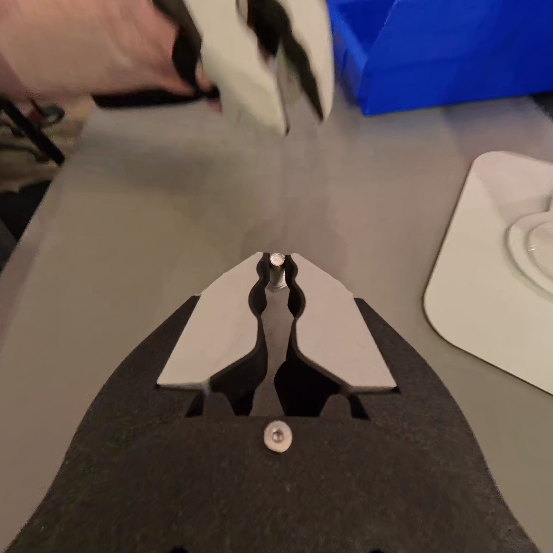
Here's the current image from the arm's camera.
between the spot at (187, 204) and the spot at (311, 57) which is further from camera the spot at (187, 204)
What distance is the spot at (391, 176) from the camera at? roughly 9.6 inches
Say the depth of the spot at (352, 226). roughly 8.6 inches
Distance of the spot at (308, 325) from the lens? roughly 3.2 inches
